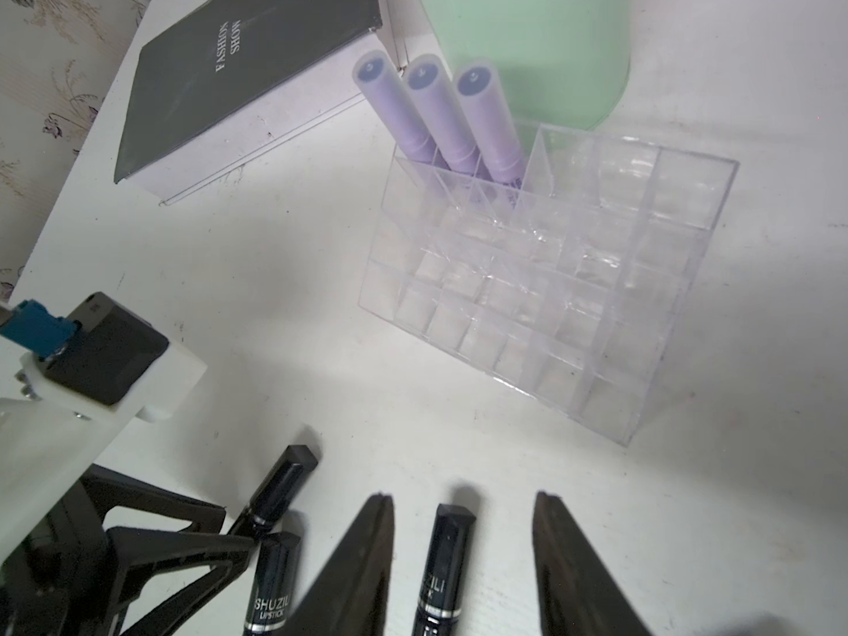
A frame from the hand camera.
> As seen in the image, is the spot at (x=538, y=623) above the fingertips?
no
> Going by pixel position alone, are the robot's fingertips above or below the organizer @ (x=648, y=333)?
below
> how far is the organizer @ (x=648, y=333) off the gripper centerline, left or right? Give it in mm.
93 right
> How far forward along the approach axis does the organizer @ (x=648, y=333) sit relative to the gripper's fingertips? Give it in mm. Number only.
100
